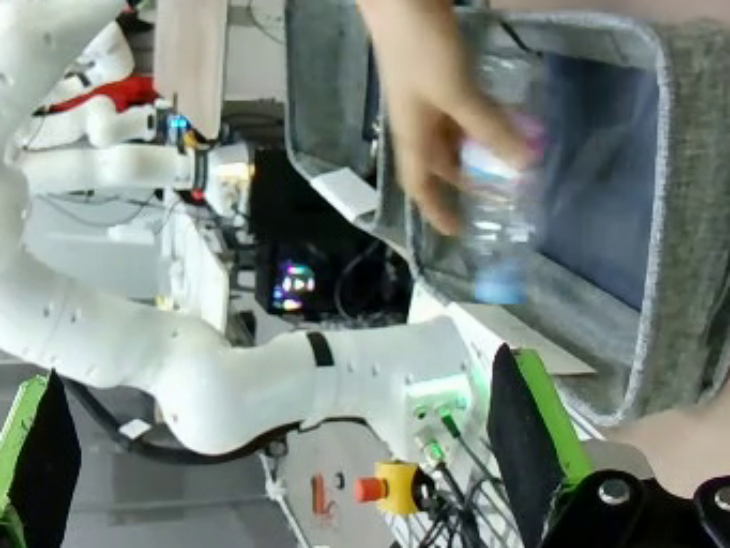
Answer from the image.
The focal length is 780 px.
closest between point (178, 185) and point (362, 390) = Point (362, 390)
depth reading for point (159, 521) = 411.9 cm
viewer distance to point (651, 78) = 48.3 cm
